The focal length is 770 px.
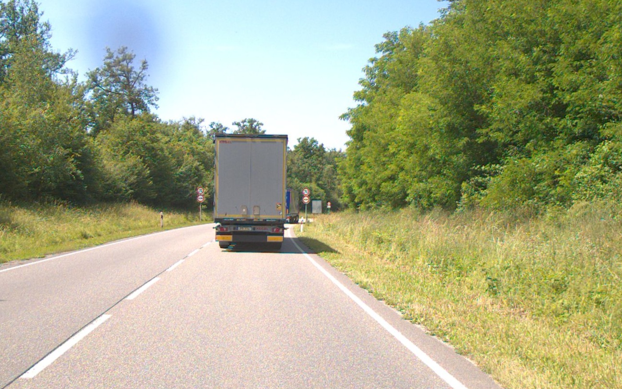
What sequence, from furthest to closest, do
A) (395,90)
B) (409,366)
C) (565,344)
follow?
1. (395,90)
2. (565,344)
3. (409,366)

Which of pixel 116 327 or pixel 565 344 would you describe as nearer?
pixel 565 344

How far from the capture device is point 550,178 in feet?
82.2

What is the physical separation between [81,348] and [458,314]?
572cm

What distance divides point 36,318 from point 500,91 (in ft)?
58.6

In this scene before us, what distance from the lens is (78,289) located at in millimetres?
14248

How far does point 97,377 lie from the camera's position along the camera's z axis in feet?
22.5

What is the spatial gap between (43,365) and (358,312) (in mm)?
5377

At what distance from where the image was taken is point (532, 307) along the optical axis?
38.5 feet

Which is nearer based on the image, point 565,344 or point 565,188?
point 565,344

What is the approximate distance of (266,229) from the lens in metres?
26.5

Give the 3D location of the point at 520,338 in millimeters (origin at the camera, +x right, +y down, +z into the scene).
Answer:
(2487, 1636, 9325)

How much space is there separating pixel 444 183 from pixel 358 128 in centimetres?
2471

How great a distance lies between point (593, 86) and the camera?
877 inches

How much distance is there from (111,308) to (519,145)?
2294cm

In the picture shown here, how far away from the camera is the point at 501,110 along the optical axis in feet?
83.3

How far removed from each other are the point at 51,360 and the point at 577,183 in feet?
56.6

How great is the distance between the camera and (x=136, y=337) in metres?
8.88

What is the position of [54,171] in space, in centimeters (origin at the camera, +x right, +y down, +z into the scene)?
(-1556, -131, 4616)

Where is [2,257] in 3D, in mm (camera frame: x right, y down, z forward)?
(-9401, 1830, 23056)

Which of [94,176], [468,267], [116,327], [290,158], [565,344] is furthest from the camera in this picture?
[94,176]

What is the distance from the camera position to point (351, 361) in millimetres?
7840

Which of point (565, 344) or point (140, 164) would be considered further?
point (140, 164)
